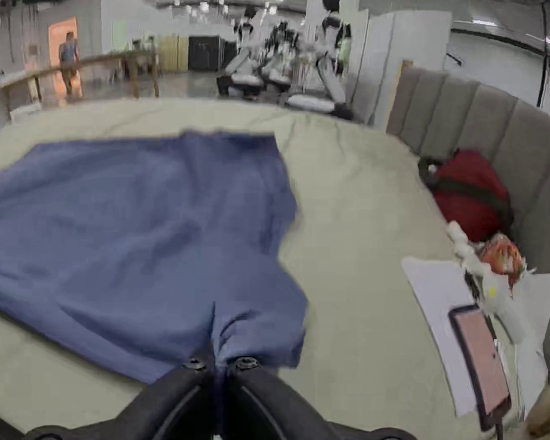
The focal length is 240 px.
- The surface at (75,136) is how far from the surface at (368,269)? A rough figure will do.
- 73 cm.
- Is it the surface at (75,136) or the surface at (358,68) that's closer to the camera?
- The surface at (75,136).
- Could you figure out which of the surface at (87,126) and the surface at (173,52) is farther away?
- The surface at (173,52).
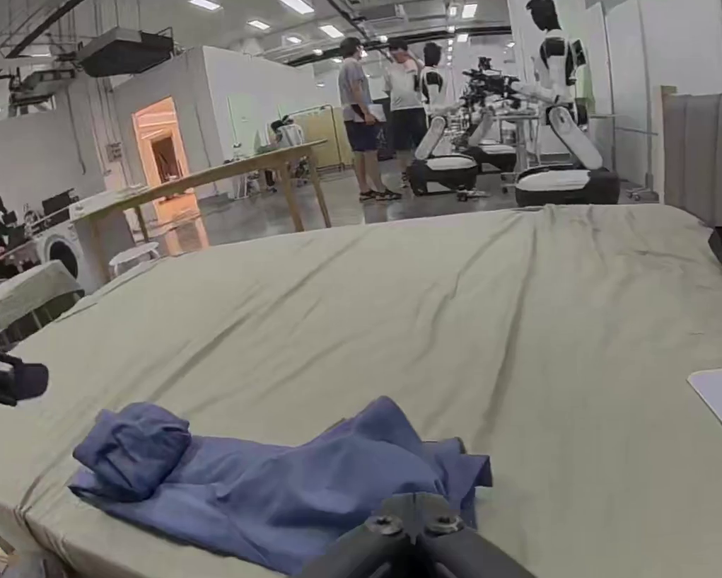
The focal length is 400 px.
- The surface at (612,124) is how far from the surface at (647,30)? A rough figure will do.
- 126 cm.
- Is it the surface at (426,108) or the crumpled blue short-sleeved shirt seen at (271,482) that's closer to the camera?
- The crumpled blue short-sleeved shirt seen at (271,482).
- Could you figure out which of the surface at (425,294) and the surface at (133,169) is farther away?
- The surface at (133,169).
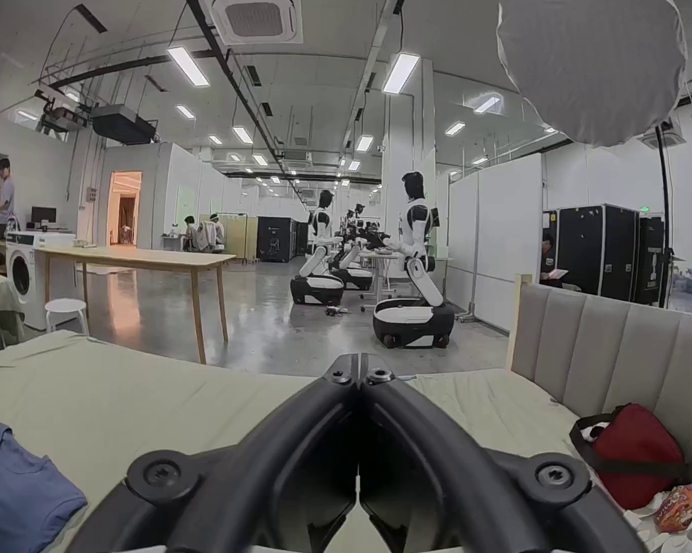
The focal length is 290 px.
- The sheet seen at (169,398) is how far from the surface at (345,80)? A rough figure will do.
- 765 cm.
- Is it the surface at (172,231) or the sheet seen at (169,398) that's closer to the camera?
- The sheet seen at (169,398).
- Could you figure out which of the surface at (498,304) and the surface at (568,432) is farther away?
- The surface at (498,304).
